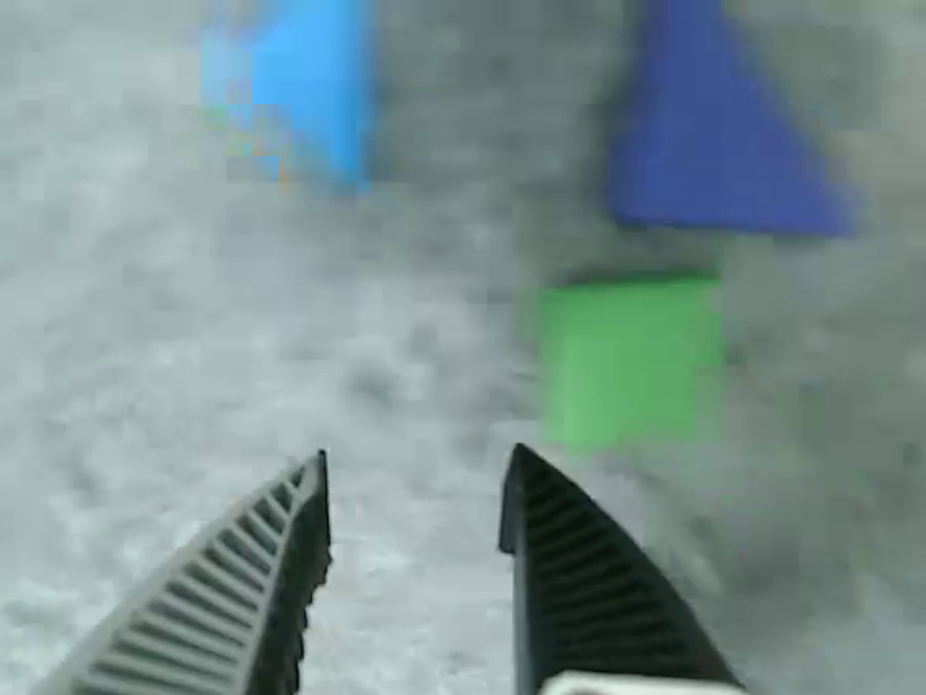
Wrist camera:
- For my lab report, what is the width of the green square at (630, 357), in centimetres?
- I'd put it at 3.9 centimetres.
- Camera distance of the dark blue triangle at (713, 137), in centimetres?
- Somewhere near 13.7 centimetres.
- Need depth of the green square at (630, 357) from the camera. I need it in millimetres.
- Roughly 153 millimetres.
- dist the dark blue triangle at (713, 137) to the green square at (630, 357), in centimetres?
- Approximately 4.4 centimetres.
